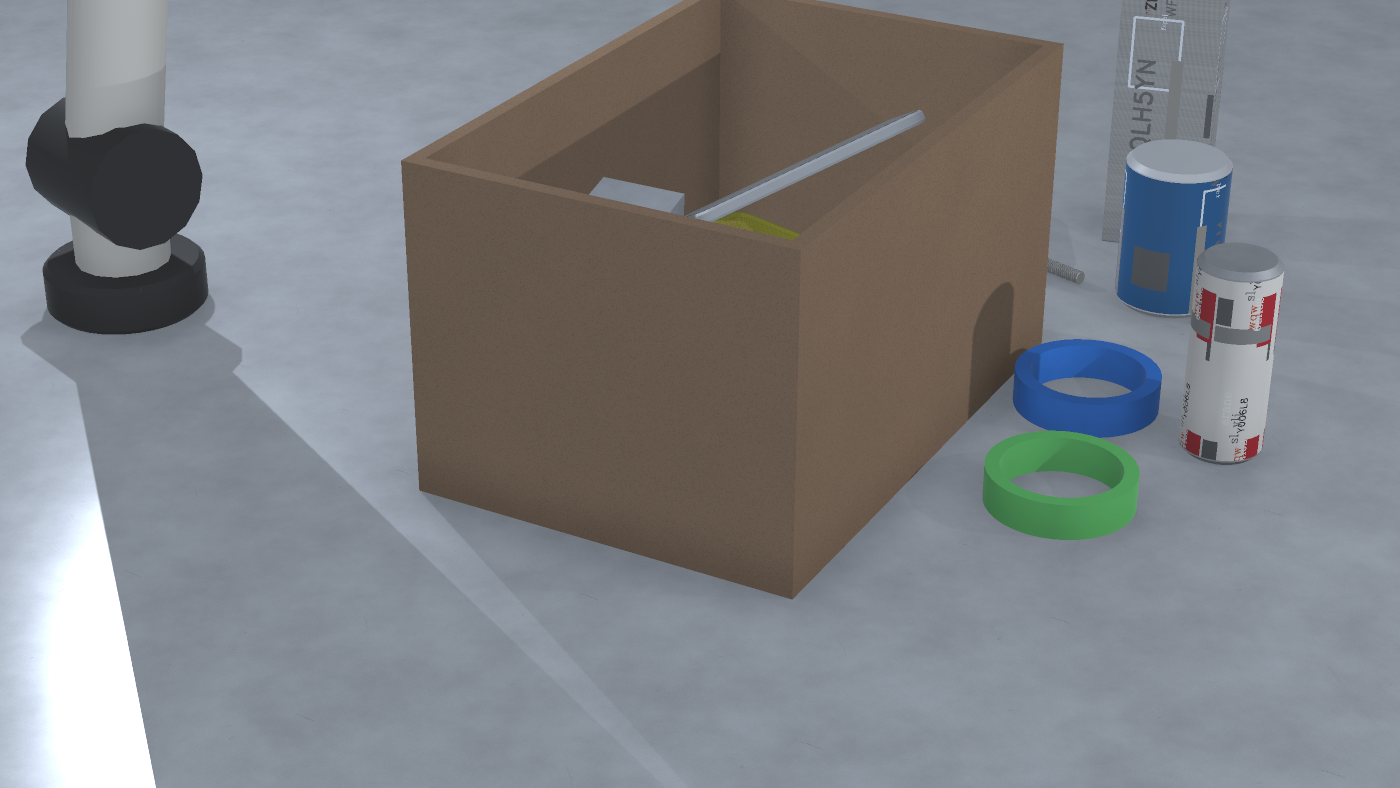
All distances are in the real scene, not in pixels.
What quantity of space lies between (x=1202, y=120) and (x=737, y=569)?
0.596 meters

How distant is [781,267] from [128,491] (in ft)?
1.521

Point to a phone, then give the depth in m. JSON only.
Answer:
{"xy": [808, 167], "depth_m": 1.529}

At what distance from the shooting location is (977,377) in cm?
162.9

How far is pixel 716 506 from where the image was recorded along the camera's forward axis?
1435 millimetres

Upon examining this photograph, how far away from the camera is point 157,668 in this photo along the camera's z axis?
4.494 feet

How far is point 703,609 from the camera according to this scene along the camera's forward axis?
1.425 metres

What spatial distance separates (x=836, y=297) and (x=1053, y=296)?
0.448 meters

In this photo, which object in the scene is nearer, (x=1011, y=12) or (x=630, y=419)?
(x=630, y=419)

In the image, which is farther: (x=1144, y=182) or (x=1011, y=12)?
(x=1011, y=12)

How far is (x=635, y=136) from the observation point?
1.669 meters

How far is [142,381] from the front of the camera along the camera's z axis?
167.7 centimetres

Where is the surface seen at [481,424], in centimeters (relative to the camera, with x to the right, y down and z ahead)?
(-13.1, 1.8, 149.8)

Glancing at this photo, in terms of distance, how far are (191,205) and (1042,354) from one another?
0.597 metres

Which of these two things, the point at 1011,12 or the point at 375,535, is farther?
the point at 1011,12

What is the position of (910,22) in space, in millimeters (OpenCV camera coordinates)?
(141, -249, 1667)

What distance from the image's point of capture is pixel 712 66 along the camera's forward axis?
1745 mm

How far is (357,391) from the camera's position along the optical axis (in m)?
1.665
